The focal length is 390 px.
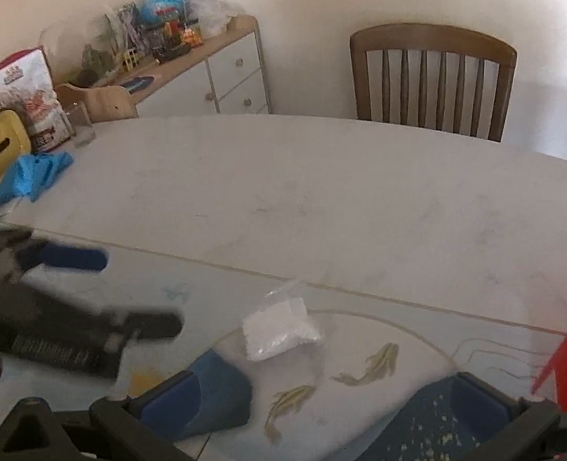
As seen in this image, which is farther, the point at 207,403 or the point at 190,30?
the point at 190,30

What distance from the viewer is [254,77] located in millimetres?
1190

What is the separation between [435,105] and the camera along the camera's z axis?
1.038 m

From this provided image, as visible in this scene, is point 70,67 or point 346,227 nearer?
point 346,227

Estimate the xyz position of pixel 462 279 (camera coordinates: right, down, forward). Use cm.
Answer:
(15.0, 3.9, 30.3)

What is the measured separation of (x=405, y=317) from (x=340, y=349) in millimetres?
57

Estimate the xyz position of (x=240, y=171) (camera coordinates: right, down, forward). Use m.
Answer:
(-0.054, -0.074, 0.484)

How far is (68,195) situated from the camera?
1.784 ft

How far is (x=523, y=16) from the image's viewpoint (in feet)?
2.631

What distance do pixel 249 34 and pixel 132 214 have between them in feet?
2.891

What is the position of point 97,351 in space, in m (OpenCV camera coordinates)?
(-0.081, 0.048, 0.148)

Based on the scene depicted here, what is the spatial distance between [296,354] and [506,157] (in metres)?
0.362

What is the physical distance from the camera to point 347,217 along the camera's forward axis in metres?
0.384

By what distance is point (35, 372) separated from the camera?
11.92 inches

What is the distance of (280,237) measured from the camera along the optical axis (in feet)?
1.241

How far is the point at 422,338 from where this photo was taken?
268 millimetres

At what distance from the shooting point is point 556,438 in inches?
2.54

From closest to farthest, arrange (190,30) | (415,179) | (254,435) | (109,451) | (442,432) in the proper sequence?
1. (109,451)
2. (442,432)
3. (254,435)
4. (415,179)
5. (190,30)

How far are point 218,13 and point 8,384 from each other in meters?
1.117

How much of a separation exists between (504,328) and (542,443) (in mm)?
228

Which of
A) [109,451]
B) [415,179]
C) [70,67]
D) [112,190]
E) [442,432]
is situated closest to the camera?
[109,451]

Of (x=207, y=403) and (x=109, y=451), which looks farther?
(x=207, y=403)

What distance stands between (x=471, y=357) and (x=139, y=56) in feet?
3.737
